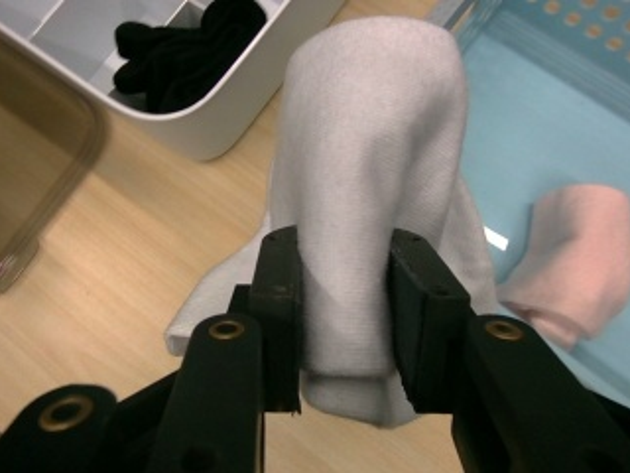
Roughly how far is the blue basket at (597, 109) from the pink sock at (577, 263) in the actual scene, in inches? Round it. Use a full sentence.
In the real scene, the blue basket at (597, 109) and the pink sock at (577, 263) are separated by 5 inches, point to point.
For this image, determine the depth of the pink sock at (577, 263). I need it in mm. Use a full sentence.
From the viewpoint of this photo, the pink sock at (577, 263) is 219 millimetres away.
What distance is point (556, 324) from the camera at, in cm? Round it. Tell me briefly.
The distance between the lens and point (556, 324) is 22 centimetres.
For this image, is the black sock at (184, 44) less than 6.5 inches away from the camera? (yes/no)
no
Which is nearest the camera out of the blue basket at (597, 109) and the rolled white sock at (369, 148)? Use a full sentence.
When the blue basket at (597, 109) and the rolled white sock at (369, 148) are compared by distance to the camera, the closer is the rolled white sock.
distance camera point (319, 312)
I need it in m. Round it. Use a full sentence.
The estimated depth of point (319, 312) from the camera is 0.09 metres.
